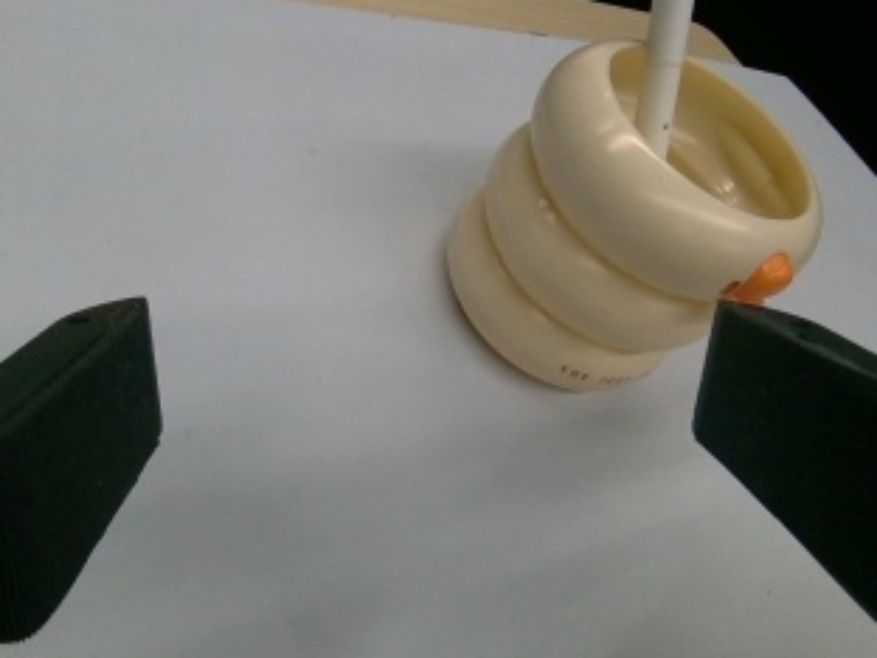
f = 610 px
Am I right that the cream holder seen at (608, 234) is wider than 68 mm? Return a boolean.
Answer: true
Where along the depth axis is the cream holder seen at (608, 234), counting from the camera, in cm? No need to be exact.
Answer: roughly 18 cm
